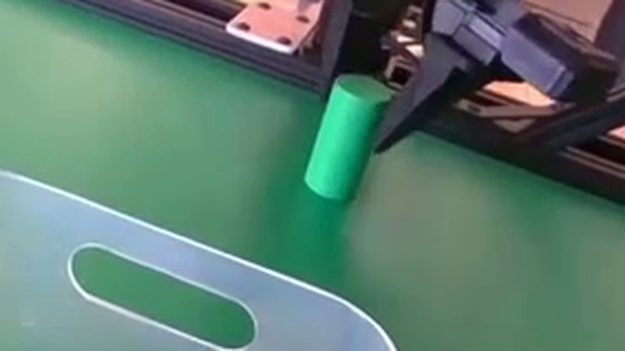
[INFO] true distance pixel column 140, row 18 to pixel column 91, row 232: 342 mm.
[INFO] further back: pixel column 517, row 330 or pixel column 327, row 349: Pixel column 517, row 330.
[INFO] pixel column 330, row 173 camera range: 384 mm.
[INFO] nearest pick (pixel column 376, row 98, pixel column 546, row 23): Pixel column 546, row 23.
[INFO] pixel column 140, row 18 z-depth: 510 mm.
